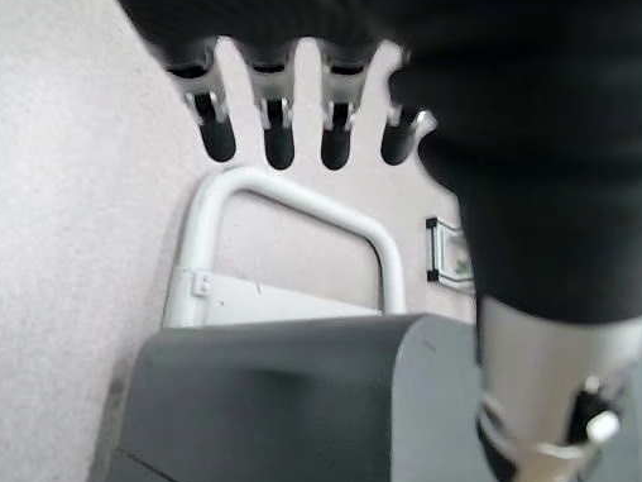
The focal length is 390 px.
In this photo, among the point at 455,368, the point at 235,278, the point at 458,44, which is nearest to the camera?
the point at 458,44

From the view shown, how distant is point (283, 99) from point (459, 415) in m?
0.174

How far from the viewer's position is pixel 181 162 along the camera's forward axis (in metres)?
0.617

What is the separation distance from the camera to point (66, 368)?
0.463 metres

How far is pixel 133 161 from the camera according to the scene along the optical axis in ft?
1.862

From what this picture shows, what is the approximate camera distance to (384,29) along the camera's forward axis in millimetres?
68

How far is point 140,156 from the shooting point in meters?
0.577

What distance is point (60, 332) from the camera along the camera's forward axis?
18.35 inches

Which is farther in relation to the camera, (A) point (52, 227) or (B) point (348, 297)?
(B) point (348, 297)

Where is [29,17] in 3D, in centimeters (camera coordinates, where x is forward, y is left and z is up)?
(51.8, 35.8, 27.3)

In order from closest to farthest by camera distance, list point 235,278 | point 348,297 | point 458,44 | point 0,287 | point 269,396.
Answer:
point 458,44
point 269,396
point 0,287
point 235,278
point 348,297

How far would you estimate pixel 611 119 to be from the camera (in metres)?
0.050

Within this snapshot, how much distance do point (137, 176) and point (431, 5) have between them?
581 millimetres

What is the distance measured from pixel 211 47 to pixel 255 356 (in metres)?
0.204

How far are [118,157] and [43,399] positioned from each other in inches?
12.45

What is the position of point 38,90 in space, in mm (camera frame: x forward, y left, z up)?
(506, 344, 181)

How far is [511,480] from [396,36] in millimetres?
95

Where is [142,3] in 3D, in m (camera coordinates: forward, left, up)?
(0.082, 0.034, 0.045)

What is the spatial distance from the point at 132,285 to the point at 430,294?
0.781 m

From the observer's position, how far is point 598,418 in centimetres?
7.1

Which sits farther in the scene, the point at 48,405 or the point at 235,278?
the point at 235,278

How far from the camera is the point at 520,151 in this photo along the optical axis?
58 millimetres
